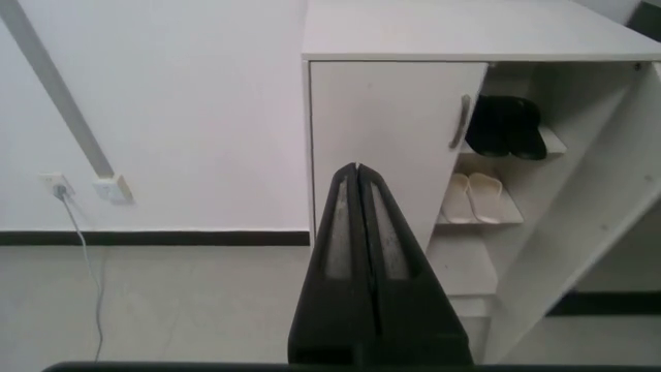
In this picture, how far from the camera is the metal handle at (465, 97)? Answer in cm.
Around 54.2 cm.
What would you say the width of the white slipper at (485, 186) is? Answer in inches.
Roughly 3.3 in.
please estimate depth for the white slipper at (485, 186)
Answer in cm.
That's 93.7 cm.
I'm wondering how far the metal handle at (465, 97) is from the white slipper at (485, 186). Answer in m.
It's about 0.471 m.
